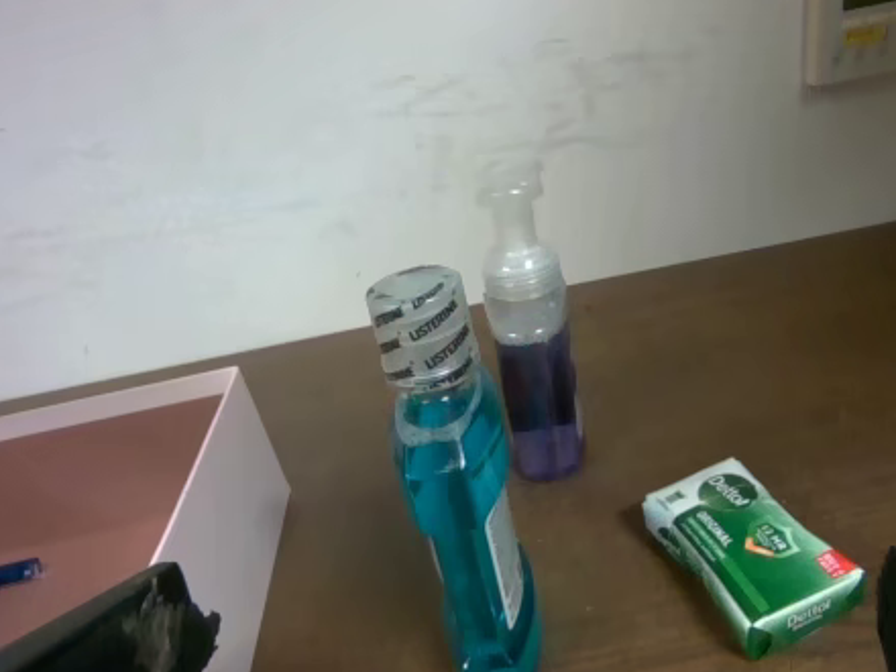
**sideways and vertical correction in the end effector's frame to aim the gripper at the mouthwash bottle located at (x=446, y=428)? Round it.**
You'd move 2cm to the left and 4cm down.

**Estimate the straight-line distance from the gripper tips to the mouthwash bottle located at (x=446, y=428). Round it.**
Close to 12cm.

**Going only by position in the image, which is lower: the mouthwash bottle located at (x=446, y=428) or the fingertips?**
The fingertips are lower in the image.

